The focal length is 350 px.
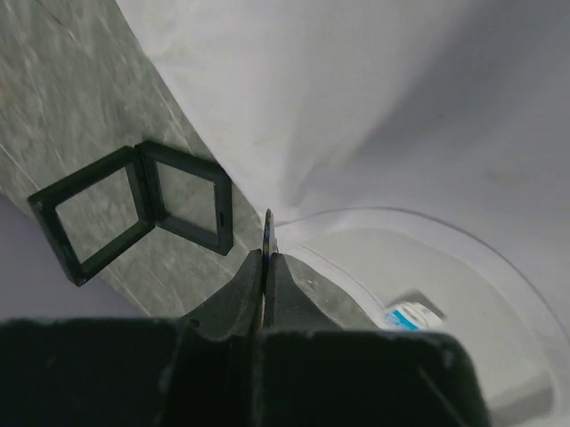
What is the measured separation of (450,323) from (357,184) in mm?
99

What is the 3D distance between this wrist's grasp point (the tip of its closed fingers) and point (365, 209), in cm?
6.2

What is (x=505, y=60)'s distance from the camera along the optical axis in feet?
0.391

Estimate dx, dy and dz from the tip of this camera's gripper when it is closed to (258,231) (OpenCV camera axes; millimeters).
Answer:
(-11, -7, 86)

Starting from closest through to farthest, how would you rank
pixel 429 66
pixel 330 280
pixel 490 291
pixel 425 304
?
pixel 429 66 → pixel 490 291 → pixel 425 304 → pixel 330 280

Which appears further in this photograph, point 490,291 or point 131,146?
point 131,146

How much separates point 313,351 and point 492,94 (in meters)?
0.133

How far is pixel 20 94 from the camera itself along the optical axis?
0.893 feet

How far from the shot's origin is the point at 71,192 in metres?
0.191

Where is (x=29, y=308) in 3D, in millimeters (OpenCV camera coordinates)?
(-287, 105, 390)

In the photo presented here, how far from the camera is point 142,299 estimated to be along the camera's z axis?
39.1 centimetres

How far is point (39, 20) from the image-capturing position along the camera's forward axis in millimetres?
216

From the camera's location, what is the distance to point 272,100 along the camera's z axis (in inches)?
6.74

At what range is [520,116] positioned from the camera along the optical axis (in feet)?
0.415

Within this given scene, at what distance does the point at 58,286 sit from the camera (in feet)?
1.355

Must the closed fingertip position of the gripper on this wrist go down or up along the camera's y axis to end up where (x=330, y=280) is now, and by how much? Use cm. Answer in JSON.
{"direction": "down", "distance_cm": 2.4}

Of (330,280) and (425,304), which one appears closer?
(425,304)

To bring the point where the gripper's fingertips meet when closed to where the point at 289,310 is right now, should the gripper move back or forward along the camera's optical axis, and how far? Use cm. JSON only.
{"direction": "back", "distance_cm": 6.7}

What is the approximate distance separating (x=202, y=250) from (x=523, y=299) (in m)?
0.212

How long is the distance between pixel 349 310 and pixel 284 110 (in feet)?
0.460

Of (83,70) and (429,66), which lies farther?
(83,70)

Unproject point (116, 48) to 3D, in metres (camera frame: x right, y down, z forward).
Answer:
(-0.097, -0.097, 0.200)

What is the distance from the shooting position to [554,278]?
154mm

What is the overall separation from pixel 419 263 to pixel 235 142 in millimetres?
119

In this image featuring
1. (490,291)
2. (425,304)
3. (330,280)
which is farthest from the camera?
(330,280)

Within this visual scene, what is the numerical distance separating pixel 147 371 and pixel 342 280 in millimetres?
196

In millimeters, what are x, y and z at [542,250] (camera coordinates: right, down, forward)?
(113, 15, 150)
